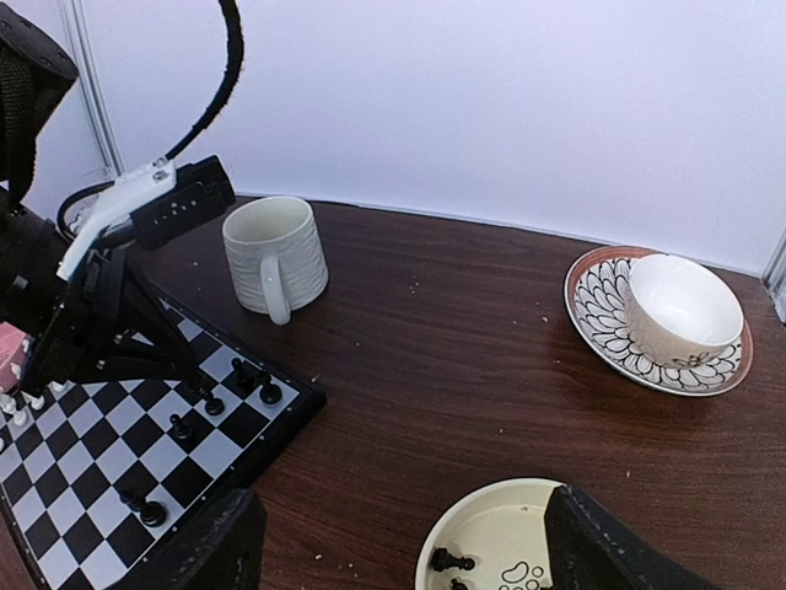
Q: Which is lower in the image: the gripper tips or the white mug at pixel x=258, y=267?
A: The gripper tips are lower in the image.
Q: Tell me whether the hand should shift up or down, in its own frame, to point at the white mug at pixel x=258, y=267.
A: Shift down.
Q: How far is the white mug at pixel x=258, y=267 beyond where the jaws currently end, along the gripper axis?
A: 0.281 m in the pointing direction.
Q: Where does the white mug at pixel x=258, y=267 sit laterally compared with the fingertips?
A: My estimate is 0.131 m to the left.
